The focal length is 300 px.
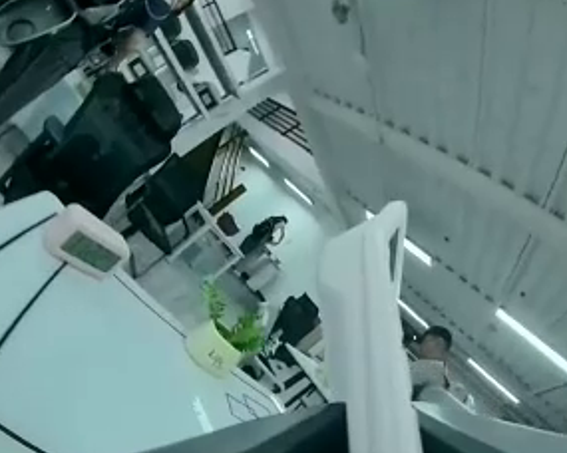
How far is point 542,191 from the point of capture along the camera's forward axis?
5.828ft

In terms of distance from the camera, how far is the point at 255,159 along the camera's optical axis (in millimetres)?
5635

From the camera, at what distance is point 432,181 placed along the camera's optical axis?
119.01 inches

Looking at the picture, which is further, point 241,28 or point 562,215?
point 241,28

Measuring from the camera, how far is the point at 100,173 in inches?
56.34

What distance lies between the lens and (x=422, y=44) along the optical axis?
2.008 meters

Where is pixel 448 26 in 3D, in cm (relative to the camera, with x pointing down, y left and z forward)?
(-144.3, -104.5, 170.5)

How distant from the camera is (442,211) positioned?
3202mm

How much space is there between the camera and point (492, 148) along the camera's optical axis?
6.617 feet

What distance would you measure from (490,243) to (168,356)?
3.271 metres

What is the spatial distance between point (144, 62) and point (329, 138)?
273.5 cm

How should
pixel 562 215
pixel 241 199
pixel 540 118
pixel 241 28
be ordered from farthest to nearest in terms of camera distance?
pixel 241 199
pixel 241 28
pixel 562 215
pixel 540 118

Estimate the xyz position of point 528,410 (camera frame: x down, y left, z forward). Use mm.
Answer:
(3198, -4080, 3444)

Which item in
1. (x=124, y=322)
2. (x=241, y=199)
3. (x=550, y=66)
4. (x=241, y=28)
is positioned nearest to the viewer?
(x=124, y=322)

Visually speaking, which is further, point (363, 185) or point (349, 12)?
point (363, 185)

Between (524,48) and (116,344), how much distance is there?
225.3 centimetres

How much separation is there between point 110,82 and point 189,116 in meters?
2.404

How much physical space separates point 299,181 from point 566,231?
423.5 centimetres

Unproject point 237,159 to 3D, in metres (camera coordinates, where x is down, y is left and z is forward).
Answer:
(-1.216, 0.850, 5.660)

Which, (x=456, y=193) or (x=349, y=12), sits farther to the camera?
(x=456, y=193)

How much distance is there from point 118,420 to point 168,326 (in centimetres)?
32.8

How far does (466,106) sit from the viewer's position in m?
2.009

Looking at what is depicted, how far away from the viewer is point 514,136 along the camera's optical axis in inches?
69.13
